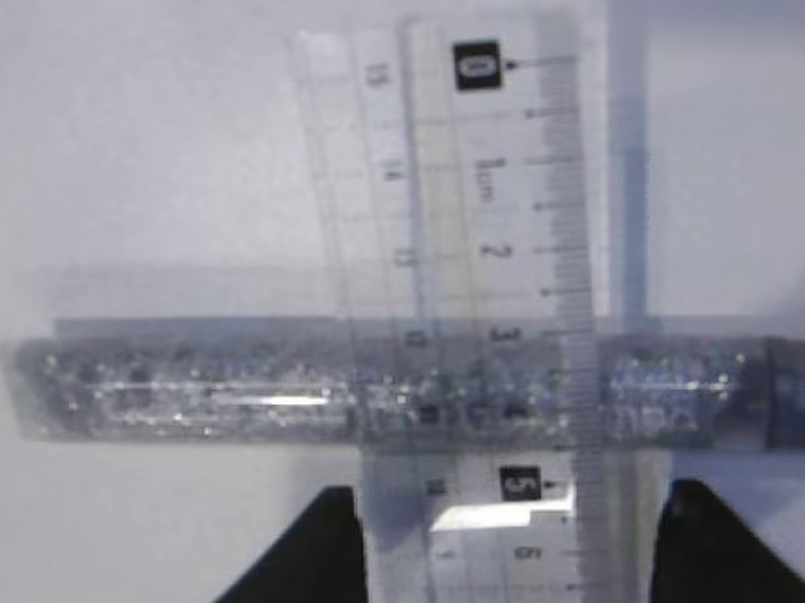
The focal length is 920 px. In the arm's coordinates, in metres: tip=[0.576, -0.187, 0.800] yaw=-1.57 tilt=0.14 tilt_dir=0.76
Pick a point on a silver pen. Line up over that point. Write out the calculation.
Silver pen: pixel (530, 390)
Spot straight below the gripper: (507, 505)
Offset right in the image ≈ 0.003 m
Offset up in the image ≈ 0.017 m
Image right, in the arm's axes = (cos(yaw), sin(yaw)) = (cos(-1.57), sin(-1.57)) = (0.001, -1.000)
Image up, in the arm's axes = (-sin(yaw), cos(yaw)) = (1.000, 0.001)
Move = offset right × image right + offset up × image up = 0.003 × (0.001, -1.000) + 0.017 × (1.000, 0.001) = (0.017, -0.003) m
Goal = tip + move = (0.576, -0.187) + (0.017, -0.003) = (0.593, -0.190) m
Distance to move = √(0.017² + (-0.003)²) = 0.017 m
Already lined up (within 0.02 m)? 0.017 < 0.02, so yes
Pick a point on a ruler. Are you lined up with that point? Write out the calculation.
Ruler: pixel (502, 257)
Spot straight below the gripper: (507, 505)
Offset right in the image ≈ -0.001 m
Offset up in the image ≈ 0.033 m
Image right, in the arm's axes = (cos(yaw), sin(yaw)) = (cos(-1.57), sin(-1.57)) = (0.001, -1.000)
Image up, in the arm's axes = (-sin(yaw), cos(yaw)) = (1.000, 0.001)
Move = offset right × image right + offset up × image up = -0.001 × (0.001, -1.000) + 0.033 × (1.000, 0.001) = (0.033, 0.001) m
Goal = tip + move = (0.576, -0.187) + (0.033, 0.001) = (0.609, -0.186) m
Distance to move = √(0.033² + 0.001²) = 0.033 m
Lined up (within 0.02 m)? 0.033 ≥ 0.02, so no
